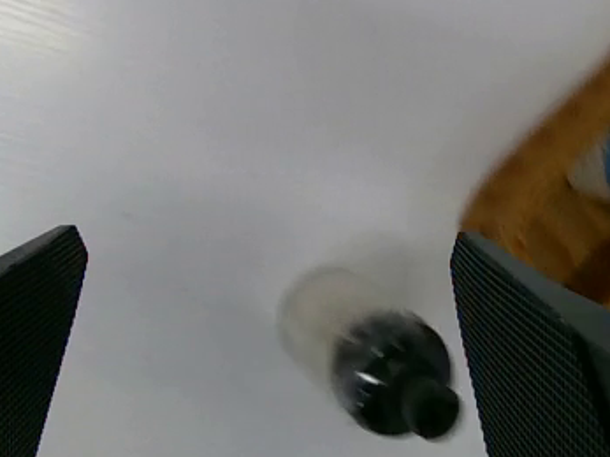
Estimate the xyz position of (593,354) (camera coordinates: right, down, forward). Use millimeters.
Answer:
(35, 15, 85)

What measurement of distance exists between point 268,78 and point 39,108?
0.422 ft

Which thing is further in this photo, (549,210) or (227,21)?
(549,210)

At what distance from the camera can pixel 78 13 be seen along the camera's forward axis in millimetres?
360

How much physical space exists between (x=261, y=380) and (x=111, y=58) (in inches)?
8.28

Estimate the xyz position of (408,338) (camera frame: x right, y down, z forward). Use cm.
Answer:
(4.9, 5.1, 33.3)

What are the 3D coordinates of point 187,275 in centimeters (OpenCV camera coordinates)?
(-6.9, 2.6, 40.4)

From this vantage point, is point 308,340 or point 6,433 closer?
point 6,433

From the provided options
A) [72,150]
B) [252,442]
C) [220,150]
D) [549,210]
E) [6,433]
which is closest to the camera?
[6,433]

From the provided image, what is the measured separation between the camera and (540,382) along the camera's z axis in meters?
0.101

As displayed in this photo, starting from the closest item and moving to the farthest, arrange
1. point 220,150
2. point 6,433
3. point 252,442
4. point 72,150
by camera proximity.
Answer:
point 6,433 < point 72,150 < point 220,150 < point 252,442

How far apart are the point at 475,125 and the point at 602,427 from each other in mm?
379

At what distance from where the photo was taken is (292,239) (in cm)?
42.0

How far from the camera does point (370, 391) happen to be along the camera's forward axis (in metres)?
0.329

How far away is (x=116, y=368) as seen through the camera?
40.2 centimetres

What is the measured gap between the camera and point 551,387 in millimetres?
98

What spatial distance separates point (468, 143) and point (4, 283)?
0.373 m

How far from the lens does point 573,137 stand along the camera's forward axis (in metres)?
0.395

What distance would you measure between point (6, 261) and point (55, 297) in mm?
16

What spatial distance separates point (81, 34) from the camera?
36.3 centimetres

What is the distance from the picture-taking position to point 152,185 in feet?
1.276

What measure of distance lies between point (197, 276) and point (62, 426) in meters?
0.113

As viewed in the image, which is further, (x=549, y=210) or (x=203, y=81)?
(x=549, y=210)
